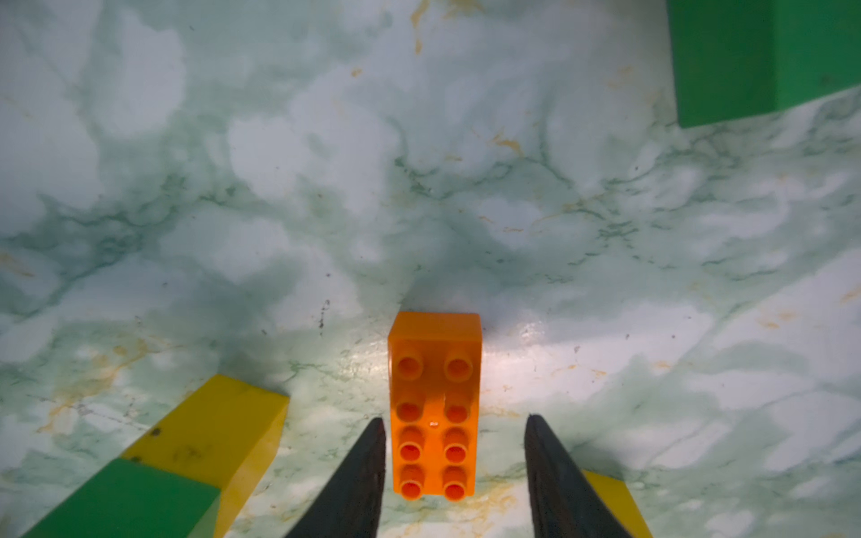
Q1. Is the orange oblong brick at x=435, y=342 down or up from the yellow brick at x=213, y=443 as it appears in the image? Return JSON.
A1. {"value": "up"}

Q2. Is the orange oblong brick at x=435, y=342 more than 0.01 m in width? Return JSON.
A2. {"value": true}

Q3. If the orange oblong brick at x=435, y=342 stays put, which way does the yellow brick at x=213, y=443 go to reach it, right or left? Return JSON.
A3. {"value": "right"}

Q4. In the frame, is the green square brick at x=136, y=501 to the right or to the left of the orange oblong brick at x=435, y=342? Return JSON.
A4. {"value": "left"}

Q5. On the screen, to get to the orange oblong brick at x=435, y=342, which vertical direction does the green square brick at x=136, y=501 need to take? Return JSON.
A5. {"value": "up"}

